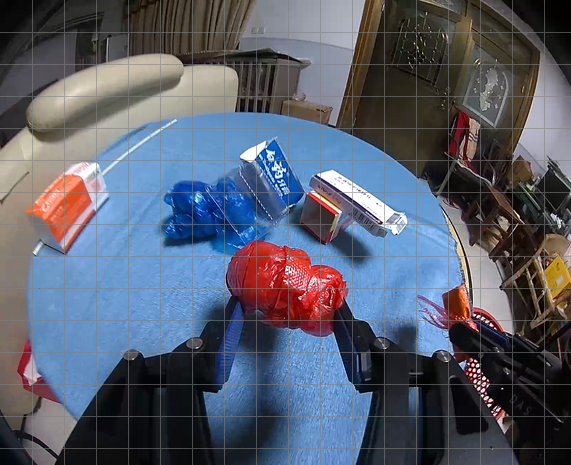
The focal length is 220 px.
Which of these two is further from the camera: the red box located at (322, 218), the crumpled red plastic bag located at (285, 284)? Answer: the red box
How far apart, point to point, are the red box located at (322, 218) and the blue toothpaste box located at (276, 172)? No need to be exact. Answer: 79 millimetres
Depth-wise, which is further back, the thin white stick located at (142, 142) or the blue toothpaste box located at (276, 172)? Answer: the thin white stick
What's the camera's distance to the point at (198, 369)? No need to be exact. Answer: 63 millimetres
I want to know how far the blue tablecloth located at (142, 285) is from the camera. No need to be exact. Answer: 196 millimetres
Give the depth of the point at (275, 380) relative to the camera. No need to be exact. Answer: 159 millimetres
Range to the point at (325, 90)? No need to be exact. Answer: 2021 millimetres
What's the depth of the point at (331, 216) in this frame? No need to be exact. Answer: 243 millimetres
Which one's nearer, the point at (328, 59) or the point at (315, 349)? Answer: the point at (315, 349)
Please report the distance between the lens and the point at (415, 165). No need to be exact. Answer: 2006 millimetres
